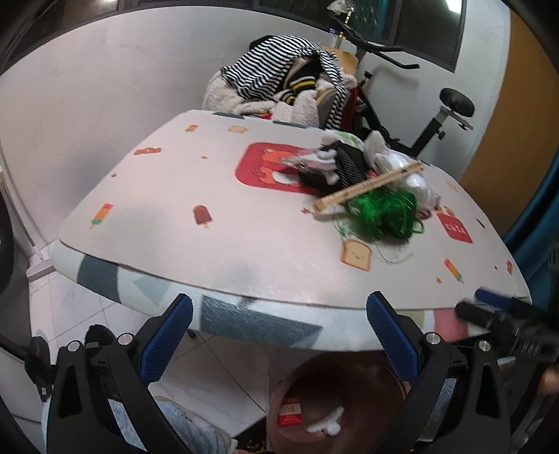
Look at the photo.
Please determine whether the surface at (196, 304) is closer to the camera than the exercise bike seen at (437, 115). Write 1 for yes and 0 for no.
1

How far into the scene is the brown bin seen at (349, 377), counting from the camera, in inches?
Approximately 15.5 in.

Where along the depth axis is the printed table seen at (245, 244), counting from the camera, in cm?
Approximately 24.6 cm.

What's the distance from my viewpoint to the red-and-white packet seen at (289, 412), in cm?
Approximately 39.7 cm.

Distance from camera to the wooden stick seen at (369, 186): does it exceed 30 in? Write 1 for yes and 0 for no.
0

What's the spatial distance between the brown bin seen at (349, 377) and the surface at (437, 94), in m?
Approximately 1.481 m.

